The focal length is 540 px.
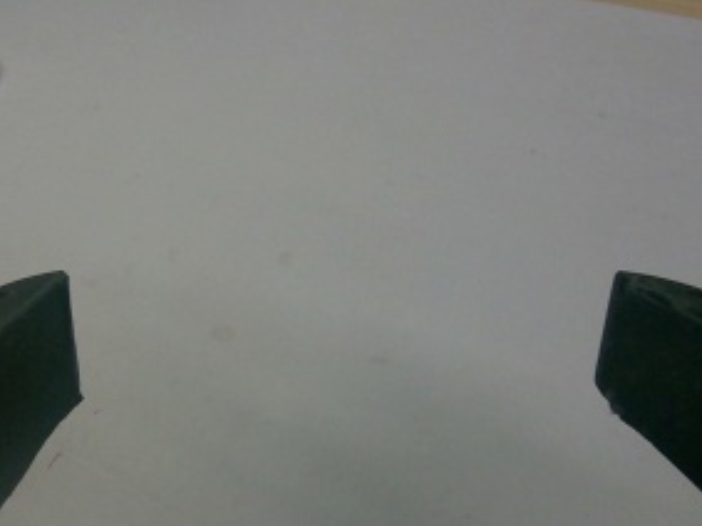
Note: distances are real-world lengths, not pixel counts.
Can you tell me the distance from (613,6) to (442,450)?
1.107ft

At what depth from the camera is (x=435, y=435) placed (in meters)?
0.179

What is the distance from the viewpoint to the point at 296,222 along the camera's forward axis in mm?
237

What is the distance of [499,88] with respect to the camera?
310mm

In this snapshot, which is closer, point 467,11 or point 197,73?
point 197,73

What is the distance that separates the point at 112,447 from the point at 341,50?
0.262 m

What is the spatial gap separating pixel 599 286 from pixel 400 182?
0.093m

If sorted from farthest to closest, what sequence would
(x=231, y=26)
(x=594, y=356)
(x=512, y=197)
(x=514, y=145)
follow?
1. (x=231, y=26)
2. (x=514, y=145)
3. (x=512, y=197)
4. (x=594, y=356)

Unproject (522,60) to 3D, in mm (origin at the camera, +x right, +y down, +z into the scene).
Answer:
(100, -120, 330)

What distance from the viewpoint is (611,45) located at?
0.343m

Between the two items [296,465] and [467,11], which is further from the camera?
[467,11]

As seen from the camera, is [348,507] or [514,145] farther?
[514,145]

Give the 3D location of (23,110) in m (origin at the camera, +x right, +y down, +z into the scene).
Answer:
(-0.185, -0.087, 0.283)

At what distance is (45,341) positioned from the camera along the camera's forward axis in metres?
0.075

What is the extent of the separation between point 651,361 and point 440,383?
10.9 cm

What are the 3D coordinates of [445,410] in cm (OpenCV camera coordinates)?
(3.1, 4.9, 18.5)

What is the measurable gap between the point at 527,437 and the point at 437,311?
0.053m

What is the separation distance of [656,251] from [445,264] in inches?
3.41

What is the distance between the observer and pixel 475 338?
8.03 inches

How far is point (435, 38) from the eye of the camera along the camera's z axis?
345 mm

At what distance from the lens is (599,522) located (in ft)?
0.546

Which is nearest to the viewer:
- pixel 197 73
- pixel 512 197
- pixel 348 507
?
pixel 348 507

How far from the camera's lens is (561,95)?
30.7 cm
